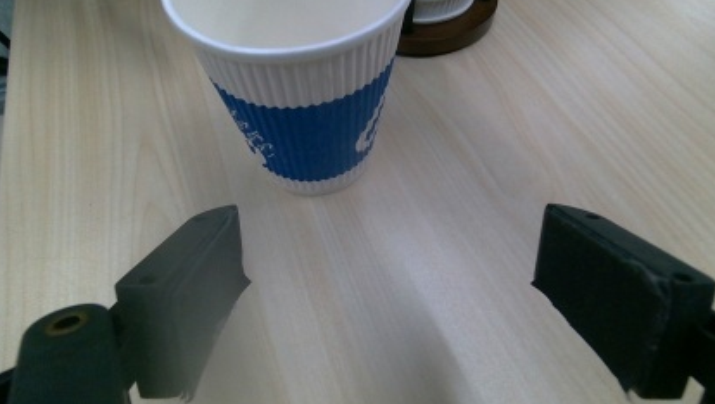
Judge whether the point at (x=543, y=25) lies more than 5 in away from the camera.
Yes
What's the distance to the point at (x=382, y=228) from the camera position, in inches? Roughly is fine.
7 in
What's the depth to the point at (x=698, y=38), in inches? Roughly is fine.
9 in
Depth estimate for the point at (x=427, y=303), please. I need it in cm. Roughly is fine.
16 cm
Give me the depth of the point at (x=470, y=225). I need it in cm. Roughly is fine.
17 cm
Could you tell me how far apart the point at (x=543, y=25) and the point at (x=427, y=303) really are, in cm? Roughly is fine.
21 cm
